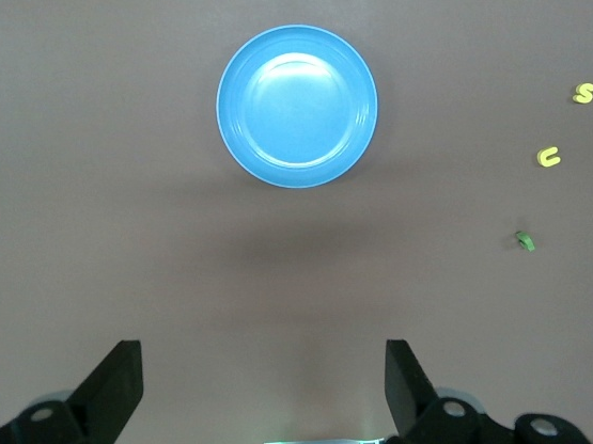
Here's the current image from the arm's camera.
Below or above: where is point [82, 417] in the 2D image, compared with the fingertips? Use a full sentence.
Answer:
Point [82, 417] appears below the fingertips in the 2D image.
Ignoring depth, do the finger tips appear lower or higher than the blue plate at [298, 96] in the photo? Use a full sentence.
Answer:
The finger tips are lower in the photo.
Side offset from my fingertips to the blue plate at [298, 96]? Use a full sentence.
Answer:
The lateral move that lines the hand up with the blue plate at [298, 96] is 1.9 centimetres right.
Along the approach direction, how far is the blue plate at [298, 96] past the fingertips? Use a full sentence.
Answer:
In the pointing direction, the distance still to close between the jaws and the blue plate at [298, 96] is 37.2 centimetres.
